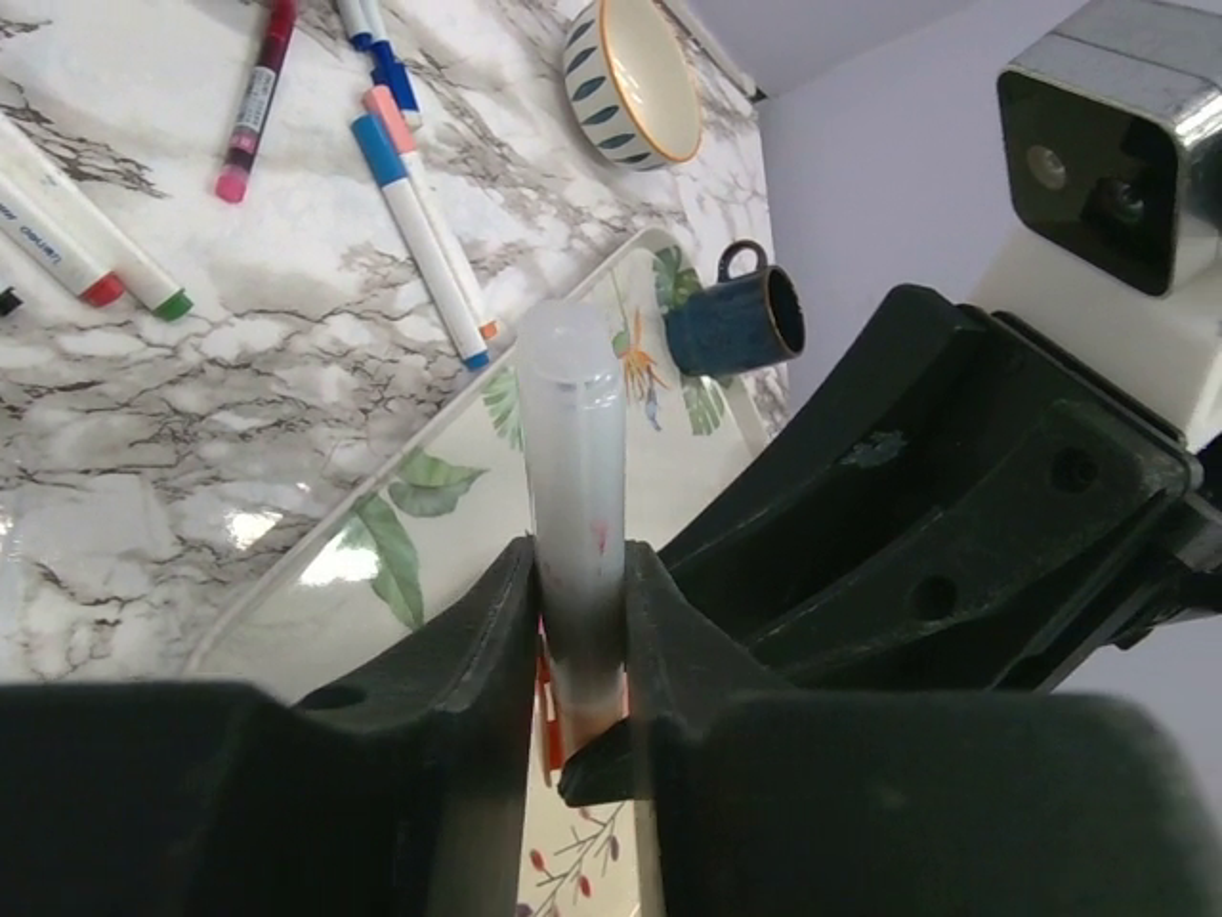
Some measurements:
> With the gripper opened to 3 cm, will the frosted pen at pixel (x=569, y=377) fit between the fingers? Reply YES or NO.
YES.
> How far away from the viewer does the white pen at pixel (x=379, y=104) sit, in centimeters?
Approx. 33.6 cm.
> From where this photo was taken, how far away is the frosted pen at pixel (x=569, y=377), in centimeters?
Approx. 9.6 cm.
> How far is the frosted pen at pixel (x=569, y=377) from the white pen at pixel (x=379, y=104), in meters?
Approx. 0.303 m.
